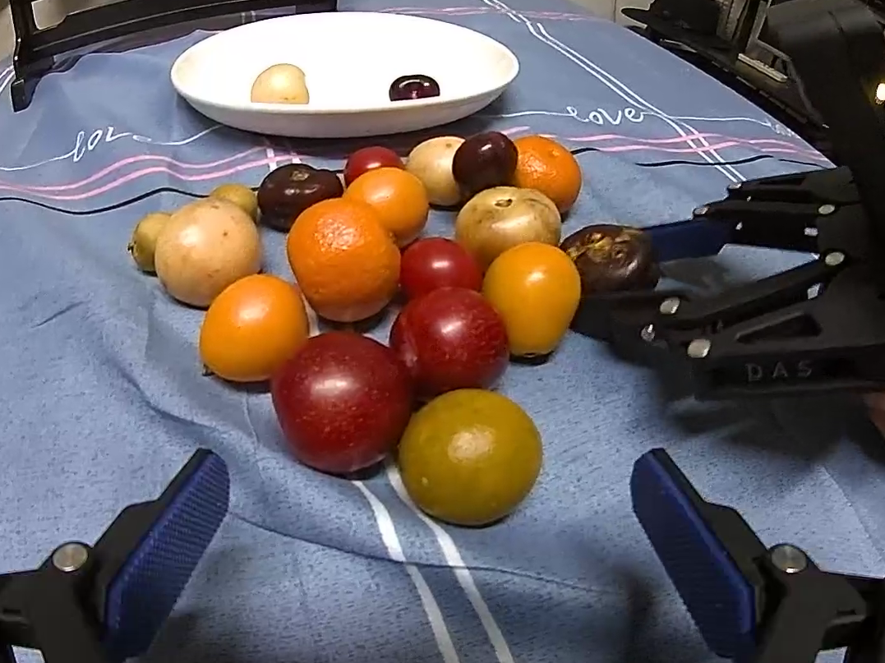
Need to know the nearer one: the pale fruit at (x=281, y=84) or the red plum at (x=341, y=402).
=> The red plum
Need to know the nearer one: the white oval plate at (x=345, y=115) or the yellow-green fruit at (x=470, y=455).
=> The yellow-green fruit
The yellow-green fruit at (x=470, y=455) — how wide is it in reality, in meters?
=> 0.038 meters
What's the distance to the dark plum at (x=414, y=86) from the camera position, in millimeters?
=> 293 millimeters
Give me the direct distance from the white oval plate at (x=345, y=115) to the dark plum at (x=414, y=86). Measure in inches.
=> 2.5 inches
